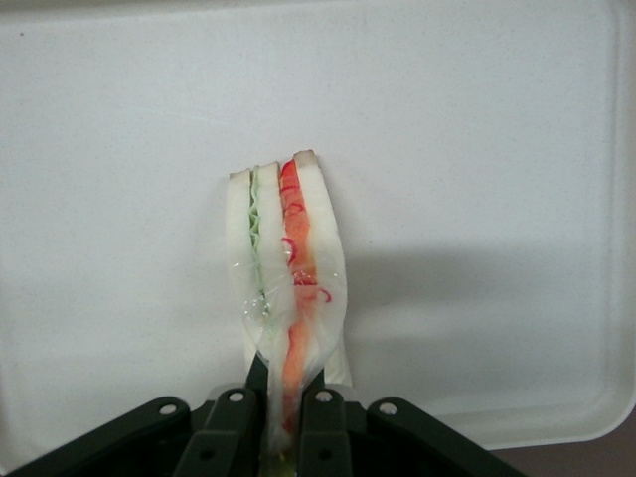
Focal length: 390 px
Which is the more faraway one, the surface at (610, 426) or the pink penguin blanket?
pink penguin blanket not found

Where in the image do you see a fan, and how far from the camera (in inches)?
not in the image

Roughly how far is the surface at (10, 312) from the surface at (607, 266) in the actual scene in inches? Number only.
13.6

